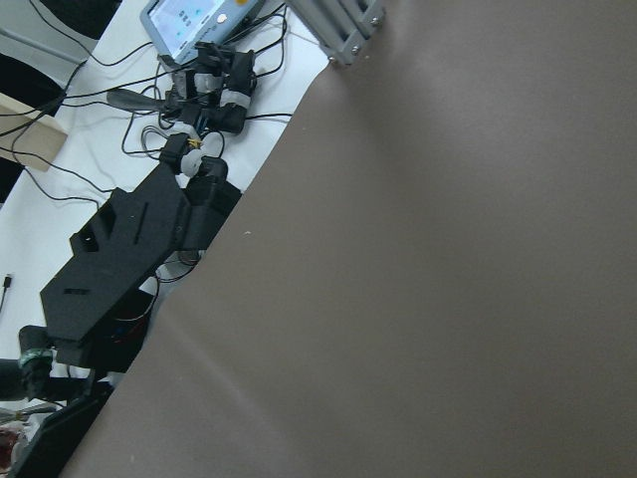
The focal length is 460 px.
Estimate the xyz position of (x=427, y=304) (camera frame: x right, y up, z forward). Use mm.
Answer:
(86, -50, 368)

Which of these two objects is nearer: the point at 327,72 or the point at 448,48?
the point at 448,48

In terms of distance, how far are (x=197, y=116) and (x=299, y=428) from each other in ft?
1.47

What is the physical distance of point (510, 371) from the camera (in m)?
0.33

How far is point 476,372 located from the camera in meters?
0.34

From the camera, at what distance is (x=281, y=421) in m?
0.41

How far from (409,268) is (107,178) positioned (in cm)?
65.3

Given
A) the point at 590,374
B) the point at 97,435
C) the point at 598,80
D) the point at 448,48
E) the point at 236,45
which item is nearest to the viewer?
the point at 590,374

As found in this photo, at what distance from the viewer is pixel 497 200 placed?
0.36m

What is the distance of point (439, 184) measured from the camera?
0.39m

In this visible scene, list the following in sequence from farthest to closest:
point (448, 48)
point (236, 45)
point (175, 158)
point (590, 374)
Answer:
point (236, 45) → point (175, 158) → point (448, 48) → point (590, 374)

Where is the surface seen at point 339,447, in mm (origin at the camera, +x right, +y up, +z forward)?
(17, -167, 376)

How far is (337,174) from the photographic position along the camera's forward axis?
17.43 inches

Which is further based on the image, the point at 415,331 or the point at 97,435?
the point at 97,435

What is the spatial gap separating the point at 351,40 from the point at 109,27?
2.452ft

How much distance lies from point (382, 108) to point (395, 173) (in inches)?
2.76

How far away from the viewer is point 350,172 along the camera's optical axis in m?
0.44

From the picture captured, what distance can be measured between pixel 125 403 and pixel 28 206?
0.65m

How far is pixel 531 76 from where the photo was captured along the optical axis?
37.0 centimetres

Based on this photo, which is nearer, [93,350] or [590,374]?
[590,374]

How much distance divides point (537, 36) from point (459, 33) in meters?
0.07

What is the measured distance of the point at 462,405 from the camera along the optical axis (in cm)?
33.6

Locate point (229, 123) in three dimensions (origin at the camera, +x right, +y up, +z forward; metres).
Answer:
(-0.128, 0.168, 0.660)
